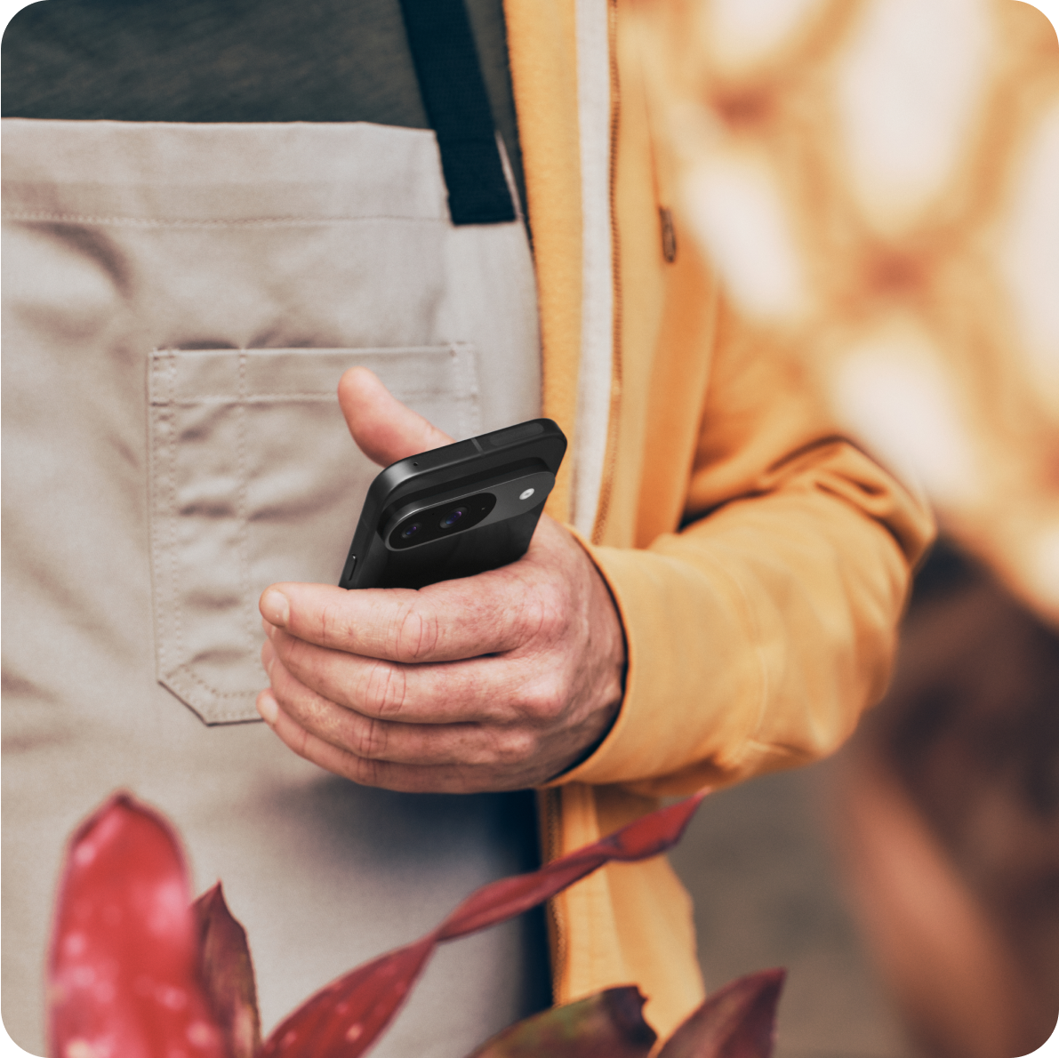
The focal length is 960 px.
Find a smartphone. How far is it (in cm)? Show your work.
Position in the image: (455, 508)
Edge pixels: (339, 581), (565, 444)
Span in the image = sqrt((565 - 339)^2 + (581 - 444)^2) = 264 px
True span: about 8.7 cm
Depth = focal length * true span / span in the image = 960 * 8.7 / 264 = 31.6 cm
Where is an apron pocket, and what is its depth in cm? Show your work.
Position in the image: (262, 493)
Edge pixels: (158, 677), (348, 350)
Span in the image = sqrt((348 - 158)^2 + (677 - 350)^2) = 378 px
True span: about 17.4 cm
Depth = focal length * true span / span in the image = 960 * 17.4 / 378 = 44.2 cm
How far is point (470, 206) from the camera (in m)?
0.454
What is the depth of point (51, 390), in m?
0.442
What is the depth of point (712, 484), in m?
0.545
